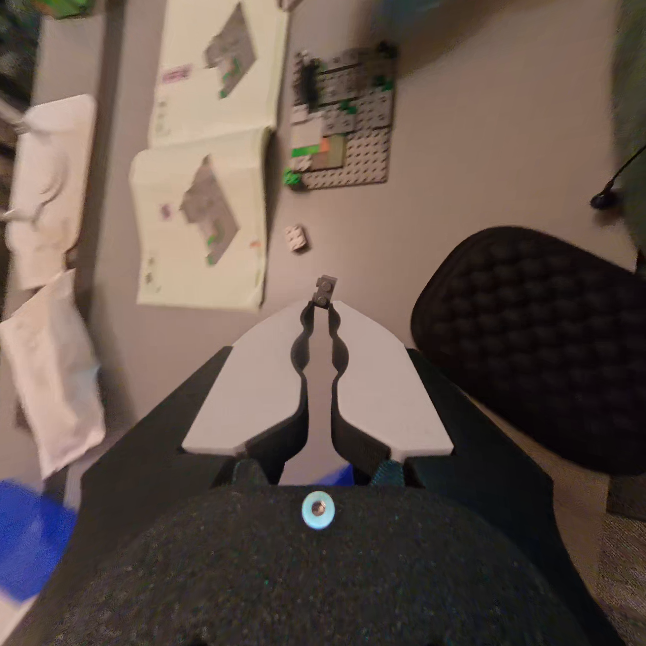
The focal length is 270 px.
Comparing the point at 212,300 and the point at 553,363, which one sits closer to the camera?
the point at 553,363

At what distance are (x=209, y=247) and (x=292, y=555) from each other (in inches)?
12.35

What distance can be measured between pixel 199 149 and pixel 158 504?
1.109 feet

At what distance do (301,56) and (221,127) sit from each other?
0.376 ft

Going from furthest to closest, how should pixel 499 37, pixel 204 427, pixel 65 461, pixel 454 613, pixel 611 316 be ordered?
pixel 65 461, pixel 499 37, pixel 611 316, pixel 204 427, pixel 454 613

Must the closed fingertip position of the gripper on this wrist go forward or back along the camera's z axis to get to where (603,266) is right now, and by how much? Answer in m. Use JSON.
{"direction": "forward", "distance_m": 0.037}

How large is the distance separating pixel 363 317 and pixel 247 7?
0.412 metres

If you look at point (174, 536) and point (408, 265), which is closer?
point (174, 536)

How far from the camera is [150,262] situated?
0.335 m

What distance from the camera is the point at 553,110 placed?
0.209m

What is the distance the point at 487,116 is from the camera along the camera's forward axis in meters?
0.223

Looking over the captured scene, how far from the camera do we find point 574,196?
203mm

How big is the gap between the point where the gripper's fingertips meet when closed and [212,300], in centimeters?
20.1

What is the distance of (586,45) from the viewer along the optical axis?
0.203 meters

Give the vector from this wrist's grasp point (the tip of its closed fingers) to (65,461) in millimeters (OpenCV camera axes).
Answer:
(-330, 188, 206)

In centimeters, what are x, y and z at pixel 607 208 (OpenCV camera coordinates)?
(20.5, -8.3, 19.5)

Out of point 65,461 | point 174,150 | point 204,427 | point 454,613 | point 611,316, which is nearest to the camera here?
point 454,613

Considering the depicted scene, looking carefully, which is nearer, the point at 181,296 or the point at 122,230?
the point at 181,296

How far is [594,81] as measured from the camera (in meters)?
0.201

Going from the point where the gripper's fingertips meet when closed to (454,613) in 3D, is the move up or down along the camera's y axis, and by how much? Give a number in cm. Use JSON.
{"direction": "down", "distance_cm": 5.0}

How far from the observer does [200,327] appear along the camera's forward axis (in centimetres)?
30.9

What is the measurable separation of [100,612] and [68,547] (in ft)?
0.054

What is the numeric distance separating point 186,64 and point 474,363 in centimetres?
46.1

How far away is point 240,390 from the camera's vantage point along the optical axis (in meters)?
0.078

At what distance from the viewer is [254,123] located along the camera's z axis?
292 mm

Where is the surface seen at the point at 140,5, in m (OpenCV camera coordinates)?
(-0.244, -0.425, 0.363)

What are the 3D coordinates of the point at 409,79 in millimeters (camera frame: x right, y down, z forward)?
(78, -219, 244)
